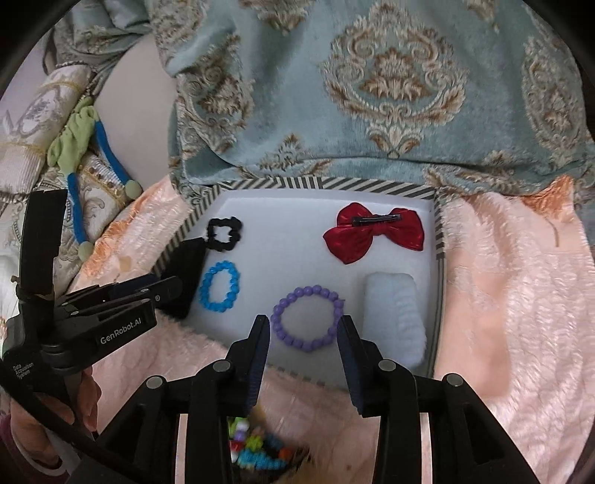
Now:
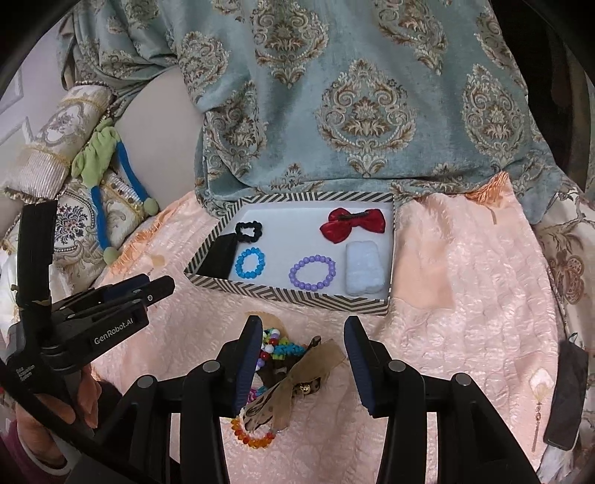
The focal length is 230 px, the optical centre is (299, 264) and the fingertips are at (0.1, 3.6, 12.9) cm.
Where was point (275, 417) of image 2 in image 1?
out of view
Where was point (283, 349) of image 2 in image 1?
[251, 457]
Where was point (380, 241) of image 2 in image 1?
[417, 263]
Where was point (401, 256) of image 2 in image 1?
[449, 301]
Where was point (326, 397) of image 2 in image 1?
out of view
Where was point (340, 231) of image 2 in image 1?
[355, 244]
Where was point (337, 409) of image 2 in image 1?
out of view
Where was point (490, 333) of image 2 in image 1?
[539, 423]
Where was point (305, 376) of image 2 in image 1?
out of view
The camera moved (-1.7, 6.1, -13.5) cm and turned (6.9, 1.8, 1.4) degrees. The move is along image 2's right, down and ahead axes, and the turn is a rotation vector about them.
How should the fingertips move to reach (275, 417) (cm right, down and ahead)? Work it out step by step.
Same point in image 1: out of view, so can't triangulate
Depth ≈ 18.5 cm
Right of the camera ≈ -2.4 cm
Down from the camera ≈ 14.8 cm
Offset = (right, down, depth) − fingertips = (-2.4, 14.8, 18.5) − (0.1, 3.6, 12.9) = (-2.5, 11.2, 5.6) cm
Is that point where the fingertips would close? no
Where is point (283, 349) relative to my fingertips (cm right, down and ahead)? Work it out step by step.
Same point in image 1: (251, 457)
Lens distortion: too large to triangulate
Depth ≈ 23.1 cm
Right of the camera ≈ -1.7 cm
Down from the camera ≈ 9.0 cm
Offset = (right, down, depth) − fingertips = (-1.7, 9.0, 23.1) − (0.1, 3.6, 12.9) = (-1.8, 5.4, 10.2) cm
Is that point where the fingertips would close? no
